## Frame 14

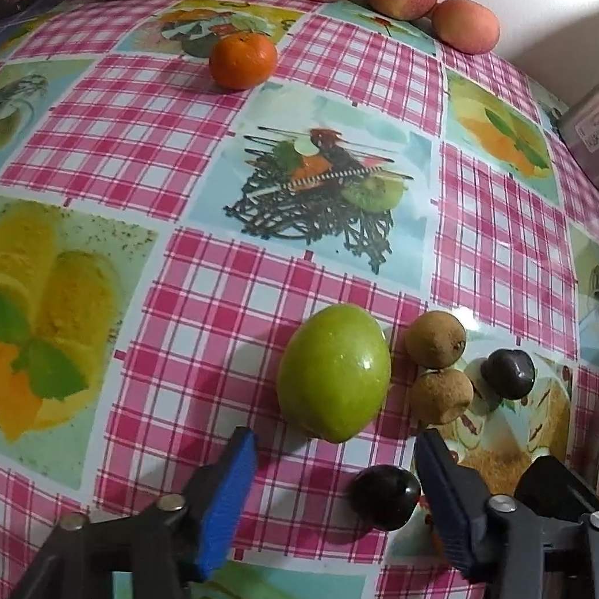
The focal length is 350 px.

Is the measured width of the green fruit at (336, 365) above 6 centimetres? No.
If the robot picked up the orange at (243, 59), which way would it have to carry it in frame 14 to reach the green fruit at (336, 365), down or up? Down.
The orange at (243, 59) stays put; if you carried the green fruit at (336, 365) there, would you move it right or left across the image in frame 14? Left.
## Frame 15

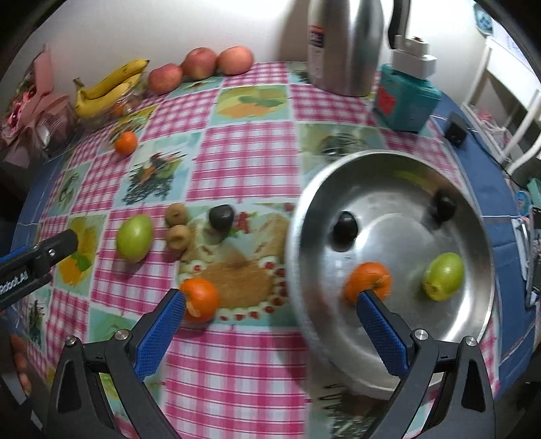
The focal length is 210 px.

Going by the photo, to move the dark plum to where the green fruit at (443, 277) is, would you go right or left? Right.
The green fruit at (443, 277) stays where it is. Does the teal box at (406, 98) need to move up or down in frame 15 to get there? Down.
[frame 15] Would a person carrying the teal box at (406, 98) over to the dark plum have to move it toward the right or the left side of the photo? Left.
